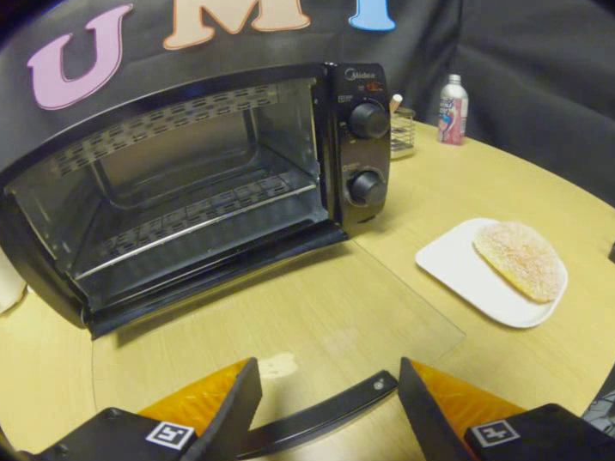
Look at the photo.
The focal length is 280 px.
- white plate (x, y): <459, 268>
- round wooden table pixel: <553, 196>
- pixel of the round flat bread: <521, 260>
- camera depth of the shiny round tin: Not in the image.
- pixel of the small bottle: <451, 110>
